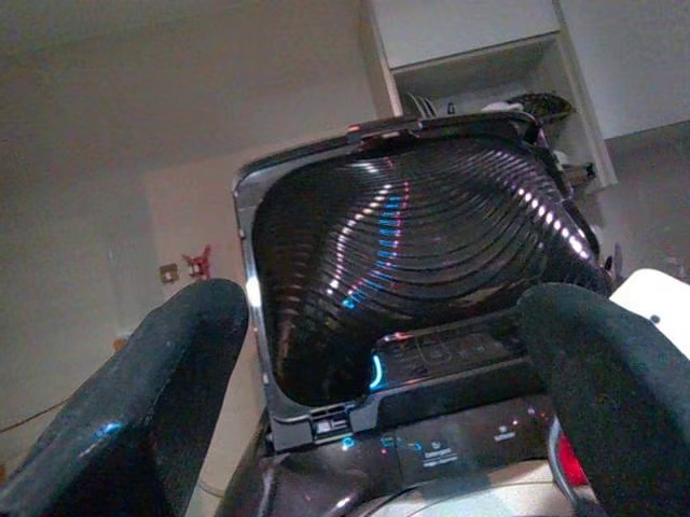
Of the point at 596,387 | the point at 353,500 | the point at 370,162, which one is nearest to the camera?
the point at 596,387

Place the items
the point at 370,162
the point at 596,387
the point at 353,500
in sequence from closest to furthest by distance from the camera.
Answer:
the point at 596,387, the point at 353,500, the point at 370,162

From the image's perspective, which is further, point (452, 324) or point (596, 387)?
point (452, 324)

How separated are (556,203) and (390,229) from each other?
0.758 feet

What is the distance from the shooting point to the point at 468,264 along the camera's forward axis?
538 millimetres

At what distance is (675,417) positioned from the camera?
0.059 metres

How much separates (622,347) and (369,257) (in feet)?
1.524

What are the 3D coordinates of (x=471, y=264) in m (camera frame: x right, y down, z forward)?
(0.151, 0.006, 0.538)

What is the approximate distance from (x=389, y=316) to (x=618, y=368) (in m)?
0.455

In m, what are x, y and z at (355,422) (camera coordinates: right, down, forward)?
(0.007, 0.184, 0.494)

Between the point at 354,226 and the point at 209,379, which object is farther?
the point at 354,226

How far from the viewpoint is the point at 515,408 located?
0.511m

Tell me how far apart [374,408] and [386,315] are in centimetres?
10.7

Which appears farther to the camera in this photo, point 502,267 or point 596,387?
point 502,267

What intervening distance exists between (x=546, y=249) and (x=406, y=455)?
1.005ft

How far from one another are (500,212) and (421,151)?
0.130 meters

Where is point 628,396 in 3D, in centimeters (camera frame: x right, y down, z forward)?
(4.3, 2.1, 6.7)

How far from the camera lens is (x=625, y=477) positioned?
69 mm

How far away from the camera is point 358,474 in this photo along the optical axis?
0.484 m

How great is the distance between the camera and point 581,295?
86 mm

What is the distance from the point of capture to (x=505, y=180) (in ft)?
1.887

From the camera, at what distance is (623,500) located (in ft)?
0.229

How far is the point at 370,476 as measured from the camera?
48.7 centimetres
